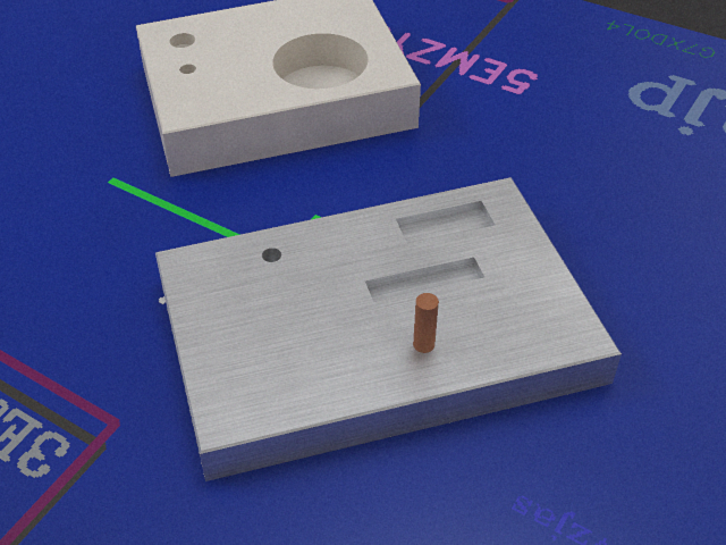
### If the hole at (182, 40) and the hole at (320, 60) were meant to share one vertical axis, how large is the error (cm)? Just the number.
4.9

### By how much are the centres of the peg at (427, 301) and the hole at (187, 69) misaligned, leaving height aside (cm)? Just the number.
13.3

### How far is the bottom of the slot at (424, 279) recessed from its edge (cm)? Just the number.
0.3

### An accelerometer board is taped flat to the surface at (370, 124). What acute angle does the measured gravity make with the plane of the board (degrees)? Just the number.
0

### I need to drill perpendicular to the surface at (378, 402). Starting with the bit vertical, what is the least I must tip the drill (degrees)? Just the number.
1

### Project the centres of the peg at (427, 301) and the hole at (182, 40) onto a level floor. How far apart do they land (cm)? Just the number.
14.9

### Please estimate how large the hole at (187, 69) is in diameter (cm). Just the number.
0.6

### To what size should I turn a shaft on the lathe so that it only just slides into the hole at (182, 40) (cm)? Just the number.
0.9

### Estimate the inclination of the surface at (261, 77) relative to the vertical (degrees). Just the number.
90

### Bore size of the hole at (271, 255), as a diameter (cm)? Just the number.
0.5

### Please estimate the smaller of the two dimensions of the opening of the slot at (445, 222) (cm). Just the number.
1.1

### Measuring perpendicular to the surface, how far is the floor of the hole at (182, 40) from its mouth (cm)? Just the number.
0.4

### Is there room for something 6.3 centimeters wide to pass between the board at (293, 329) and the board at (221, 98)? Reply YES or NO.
NO

